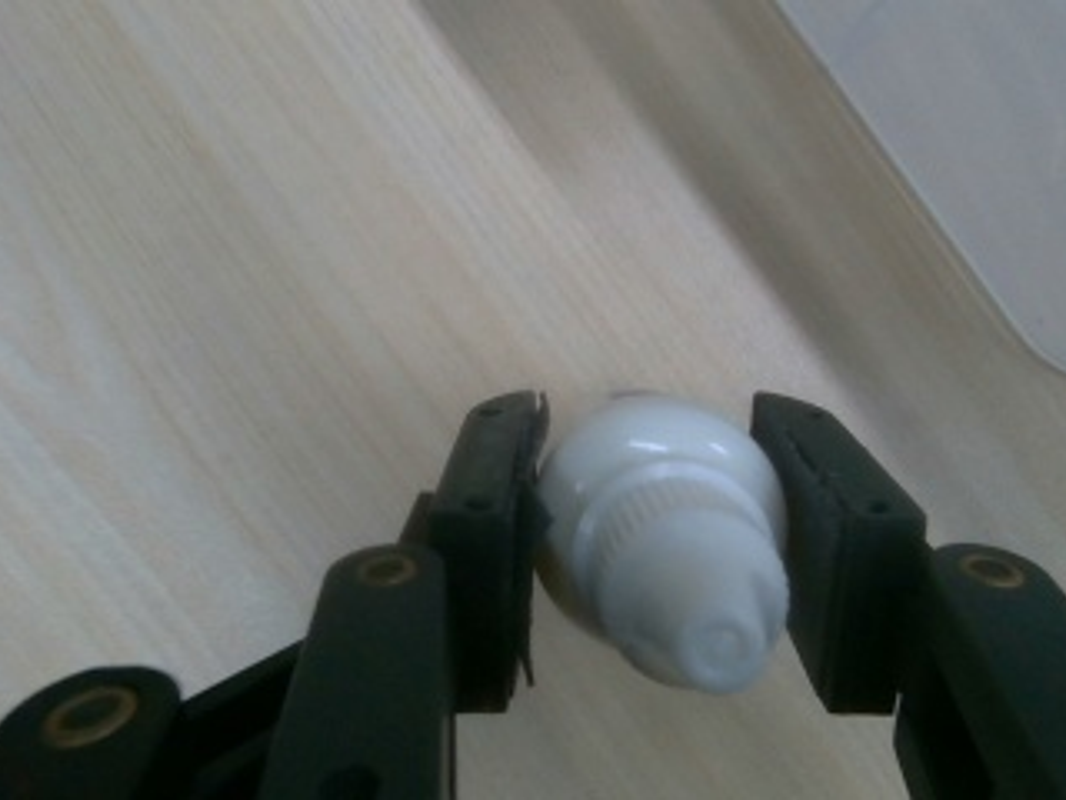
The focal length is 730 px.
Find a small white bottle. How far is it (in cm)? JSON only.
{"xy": [657, 485], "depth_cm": 7.7}
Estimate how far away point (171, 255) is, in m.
0.137
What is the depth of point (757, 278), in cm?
14.3
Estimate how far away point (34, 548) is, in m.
0.138
